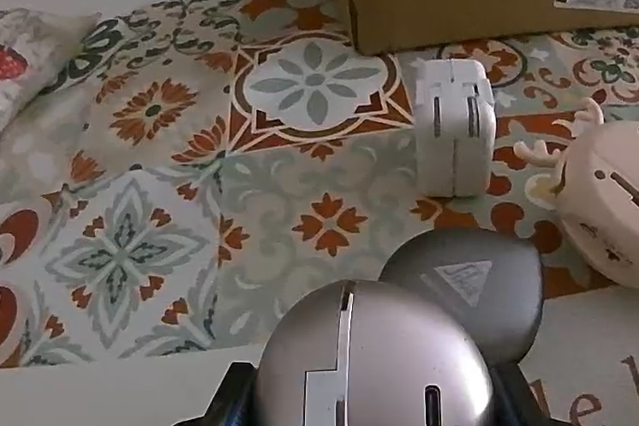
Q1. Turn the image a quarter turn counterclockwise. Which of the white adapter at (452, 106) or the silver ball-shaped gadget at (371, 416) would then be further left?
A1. The white adapter

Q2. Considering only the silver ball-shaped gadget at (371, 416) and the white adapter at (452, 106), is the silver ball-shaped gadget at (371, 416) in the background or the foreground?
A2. The foreground

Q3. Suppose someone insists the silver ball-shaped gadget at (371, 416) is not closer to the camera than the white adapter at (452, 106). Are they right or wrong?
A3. Wrong

